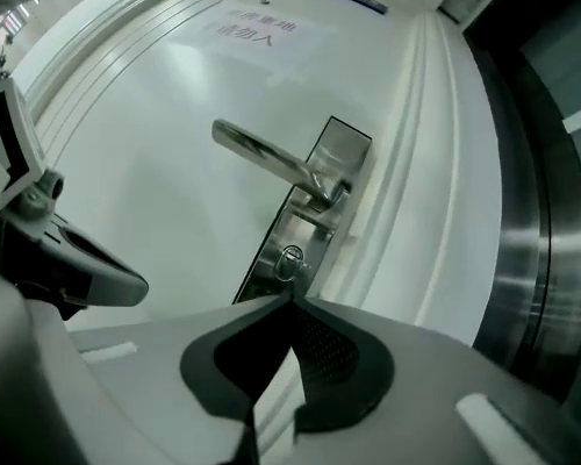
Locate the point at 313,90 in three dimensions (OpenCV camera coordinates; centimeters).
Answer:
(3.3, -21.8, 21.8)

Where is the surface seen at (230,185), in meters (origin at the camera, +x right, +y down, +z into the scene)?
(-0.072, -0.055, 0.200)

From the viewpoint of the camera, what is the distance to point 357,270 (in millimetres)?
180

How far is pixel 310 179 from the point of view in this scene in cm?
14.0

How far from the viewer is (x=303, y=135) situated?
0.212 m

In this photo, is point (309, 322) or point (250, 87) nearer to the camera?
point (309, 322)

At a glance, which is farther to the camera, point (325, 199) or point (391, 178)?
point (391, 178)

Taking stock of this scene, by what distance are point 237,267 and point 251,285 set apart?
0.087 ft

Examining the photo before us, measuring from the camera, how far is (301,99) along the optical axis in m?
0.215

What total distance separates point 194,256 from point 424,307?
0.264 metres

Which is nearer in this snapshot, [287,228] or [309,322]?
[309,322]

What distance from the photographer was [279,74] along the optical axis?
0.213 meters

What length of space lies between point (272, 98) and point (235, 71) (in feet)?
0.285

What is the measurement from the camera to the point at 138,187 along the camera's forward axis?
0.608 ft

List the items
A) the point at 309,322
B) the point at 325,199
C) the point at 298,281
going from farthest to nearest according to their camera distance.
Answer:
the point at 298,281, the point at 325,199, the point at 309,322

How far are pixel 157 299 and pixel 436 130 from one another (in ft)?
1.454

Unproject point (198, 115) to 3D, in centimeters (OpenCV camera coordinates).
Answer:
(-13.1, -15.8, 19.8)

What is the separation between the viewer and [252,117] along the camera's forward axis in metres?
0.207

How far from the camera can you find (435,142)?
7.27 inches

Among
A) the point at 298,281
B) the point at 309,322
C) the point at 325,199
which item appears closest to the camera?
the point at 309,322

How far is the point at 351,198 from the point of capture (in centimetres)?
20.1

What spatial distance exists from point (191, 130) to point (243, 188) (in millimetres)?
114

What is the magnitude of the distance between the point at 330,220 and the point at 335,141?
109 mm
